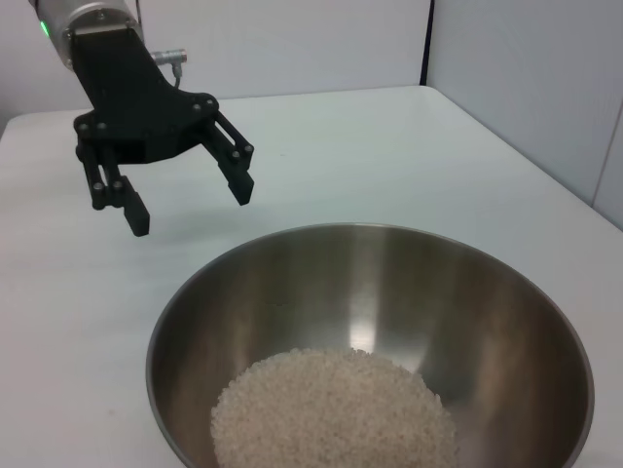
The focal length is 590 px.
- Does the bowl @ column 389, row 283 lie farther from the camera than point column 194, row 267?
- no
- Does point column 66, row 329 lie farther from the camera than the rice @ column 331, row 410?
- yes
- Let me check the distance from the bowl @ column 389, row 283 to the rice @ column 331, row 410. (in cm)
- about 9.4 cm
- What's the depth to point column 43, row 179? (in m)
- about 0.625 m
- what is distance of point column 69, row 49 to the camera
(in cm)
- about 41.4 cm
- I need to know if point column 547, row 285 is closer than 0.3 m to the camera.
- no
